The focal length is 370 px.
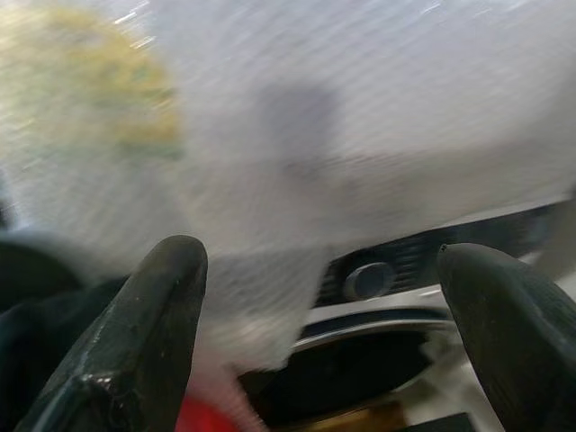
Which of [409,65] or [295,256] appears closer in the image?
[409,65]

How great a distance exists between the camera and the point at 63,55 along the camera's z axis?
14.0 cm

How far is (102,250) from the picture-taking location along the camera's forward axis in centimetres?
21.2

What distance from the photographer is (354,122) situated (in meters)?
0.197

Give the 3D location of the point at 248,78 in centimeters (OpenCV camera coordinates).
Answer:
(-2.0, -6.5, 16.7)

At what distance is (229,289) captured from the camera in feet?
0.853

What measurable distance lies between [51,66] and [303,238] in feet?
0.581

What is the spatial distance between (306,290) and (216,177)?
0.149 meters

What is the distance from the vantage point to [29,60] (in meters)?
0.140

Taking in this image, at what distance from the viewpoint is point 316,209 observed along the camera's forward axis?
0.796ft

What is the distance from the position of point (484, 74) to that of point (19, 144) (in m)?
0.229

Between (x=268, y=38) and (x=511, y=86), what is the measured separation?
0.454 feet

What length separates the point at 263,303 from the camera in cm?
28.6

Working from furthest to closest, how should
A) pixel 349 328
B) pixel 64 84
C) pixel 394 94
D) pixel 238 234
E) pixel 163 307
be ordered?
pixel 349 328
pixel 238 234
pixel 394 94
pixel 64 84
pixel 163 307

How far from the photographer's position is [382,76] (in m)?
0.179

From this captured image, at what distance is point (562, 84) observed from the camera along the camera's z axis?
208 millimetres

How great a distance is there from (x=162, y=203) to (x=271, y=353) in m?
0.174

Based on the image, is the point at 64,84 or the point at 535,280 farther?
the point at 64,84

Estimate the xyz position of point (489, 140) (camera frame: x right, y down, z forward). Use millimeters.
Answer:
(124, -49, 228)

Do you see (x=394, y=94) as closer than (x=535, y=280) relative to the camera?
No

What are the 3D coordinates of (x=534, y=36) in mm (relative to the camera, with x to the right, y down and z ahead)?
(122, -92, 181)

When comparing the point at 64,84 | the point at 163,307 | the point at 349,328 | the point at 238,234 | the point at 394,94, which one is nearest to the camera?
the point at 163,307

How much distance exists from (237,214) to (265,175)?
1.29 inches
